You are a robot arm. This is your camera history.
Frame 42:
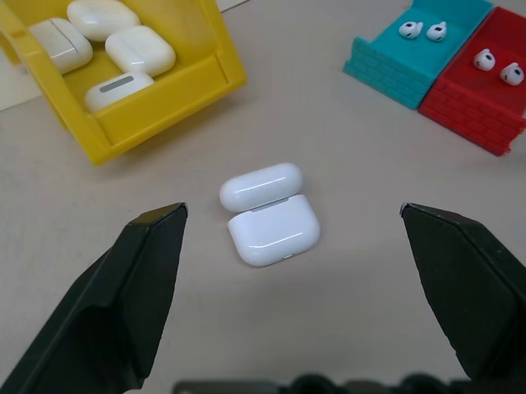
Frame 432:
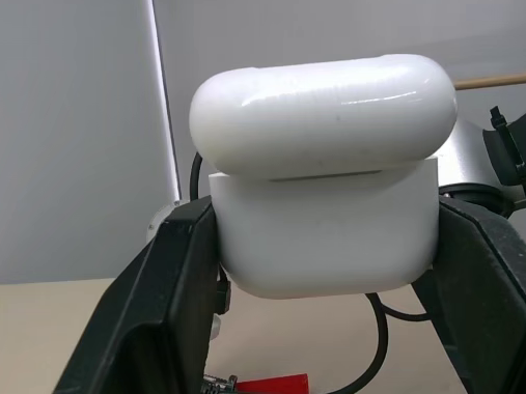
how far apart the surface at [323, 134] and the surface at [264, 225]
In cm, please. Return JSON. {"estimate_cm": 2.6}
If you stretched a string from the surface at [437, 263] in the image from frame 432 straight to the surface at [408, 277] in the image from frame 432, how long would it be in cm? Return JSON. {"estimate_cm": 0.9}
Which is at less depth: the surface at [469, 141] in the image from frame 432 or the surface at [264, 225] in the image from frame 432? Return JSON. {"estimate": "surface at [264, 225] in the image from frame 432"}
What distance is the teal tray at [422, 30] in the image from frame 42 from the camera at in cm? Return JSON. {"estimate_cm": 32.0}
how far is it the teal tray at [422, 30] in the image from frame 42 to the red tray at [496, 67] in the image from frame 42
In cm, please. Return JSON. {"estimate_cm": 7.7}
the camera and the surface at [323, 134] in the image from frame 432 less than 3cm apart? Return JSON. {"estimate": false}
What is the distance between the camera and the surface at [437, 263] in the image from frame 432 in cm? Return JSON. {"estimate_cm": 9.2}
